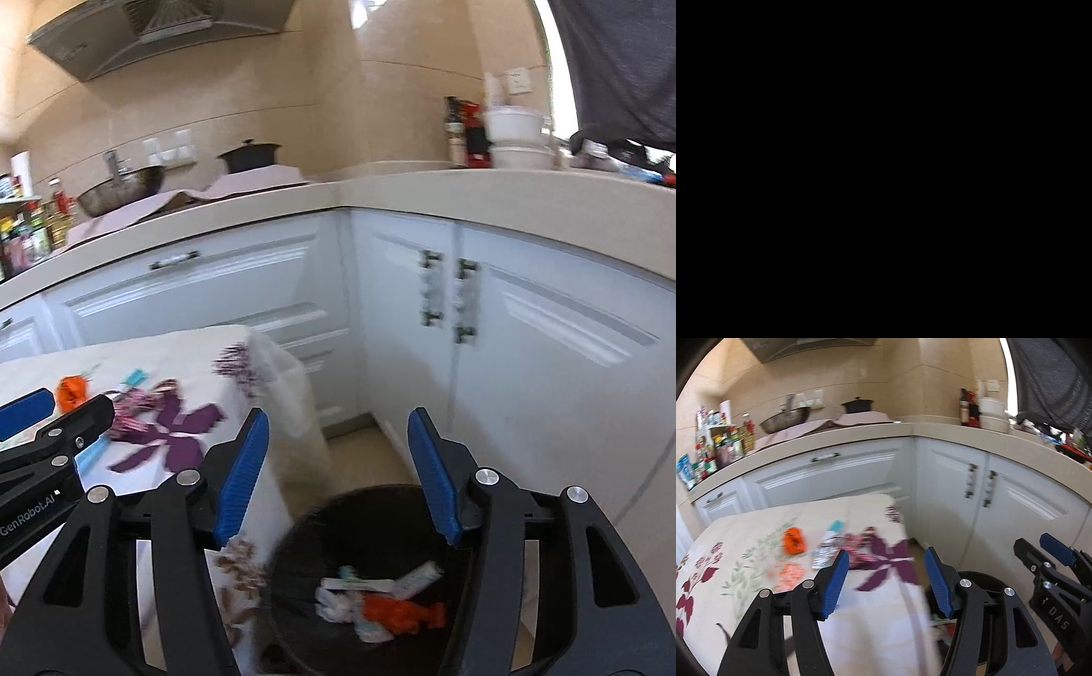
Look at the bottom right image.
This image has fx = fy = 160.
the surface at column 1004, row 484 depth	351 mm
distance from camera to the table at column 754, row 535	288 mm
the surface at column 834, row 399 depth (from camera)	885 mm
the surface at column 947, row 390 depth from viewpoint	669 mm
